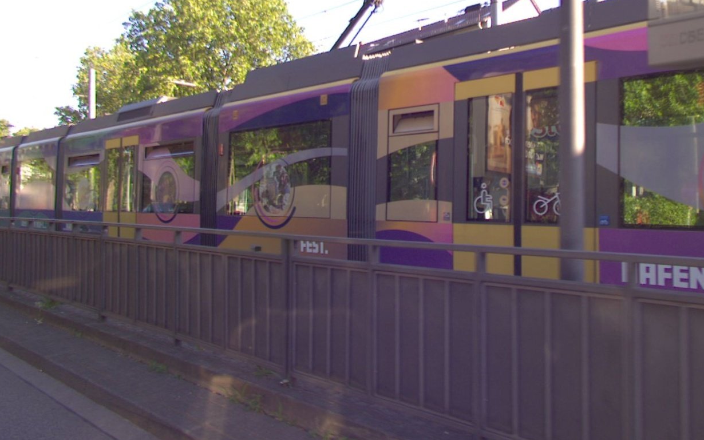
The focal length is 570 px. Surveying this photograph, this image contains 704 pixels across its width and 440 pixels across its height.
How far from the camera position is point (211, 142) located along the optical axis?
30.0 ft

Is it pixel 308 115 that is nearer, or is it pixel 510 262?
pixel 510 262

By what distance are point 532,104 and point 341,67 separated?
8.75 feet

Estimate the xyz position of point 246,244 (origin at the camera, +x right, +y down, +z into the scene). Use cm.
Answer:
(-153, 34, 857)

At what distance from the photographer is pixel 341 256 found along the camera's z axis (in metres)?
7.21

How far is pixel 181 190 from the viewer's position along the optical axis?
32.5ft

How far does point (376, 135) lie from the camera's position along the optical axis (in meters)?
6.71

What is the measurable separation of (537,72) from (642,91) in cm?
105

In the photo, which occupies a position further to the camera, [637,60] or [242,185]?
[242,185]

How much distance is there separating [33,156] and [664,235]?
50.3ft

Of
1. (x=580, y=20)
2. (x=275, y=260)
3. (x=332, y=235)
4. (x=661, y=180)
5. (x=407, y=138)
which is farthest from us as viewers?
(x=275, y=260)

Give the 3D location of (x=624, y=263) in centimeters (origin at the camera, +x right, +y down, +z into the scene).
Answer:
(228, 36, 465)

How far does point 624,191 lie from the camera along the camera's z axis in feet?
15.2

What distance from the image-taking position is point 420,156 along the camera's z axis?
20.9 ft

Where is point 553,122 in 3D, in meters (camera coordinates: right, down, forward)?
(1.78, -0.83, 4.87)

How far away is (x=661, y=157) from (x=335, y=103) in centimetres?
396

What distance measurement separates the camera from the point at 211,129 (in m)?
9.17

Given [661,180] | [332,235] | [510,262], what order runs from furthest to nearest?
1. [332,235]
2. [510,262]
3. [661,180]

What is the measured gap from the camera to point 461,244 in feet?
19.2

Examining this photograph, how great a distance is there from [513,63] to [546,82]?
0.42m

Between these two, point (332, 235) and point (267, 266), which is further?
point (267, 266)

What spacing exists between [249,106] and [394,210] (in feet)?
10.6

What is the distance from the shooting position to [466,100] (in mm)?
5996
